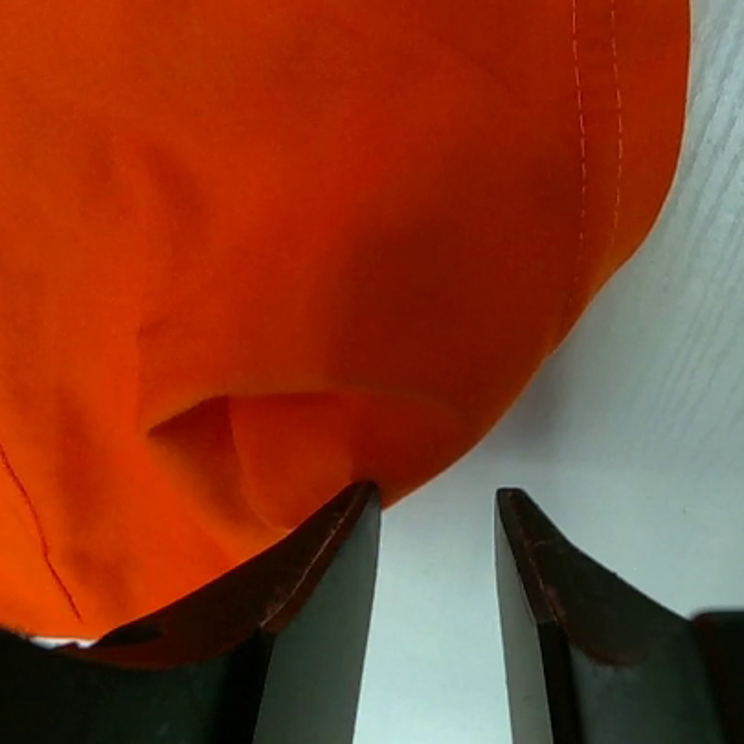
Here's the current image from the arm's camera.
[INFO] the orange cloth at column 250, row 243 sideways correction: 3.3 centimeters left
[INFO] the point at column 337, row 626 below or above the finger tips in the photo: below
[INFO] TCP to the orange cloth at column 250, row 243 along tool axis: 2.6 centimeters
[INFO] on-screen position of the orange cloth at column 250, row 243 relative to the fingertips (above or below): above
